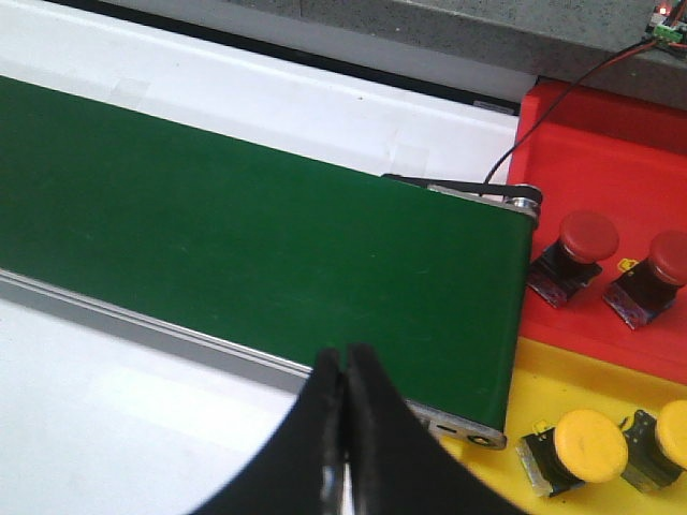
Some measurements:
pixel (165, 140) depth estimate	38.9 centimetres
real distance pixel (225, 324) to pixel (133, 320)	5.8 centimetres
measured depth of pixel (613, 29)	42.6 centimetres
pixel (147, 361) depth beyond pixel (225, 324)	5.9 centimetres
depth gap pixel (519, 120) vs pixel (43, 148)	8.0 centimetres
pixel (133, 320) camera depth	32.6 centimetres
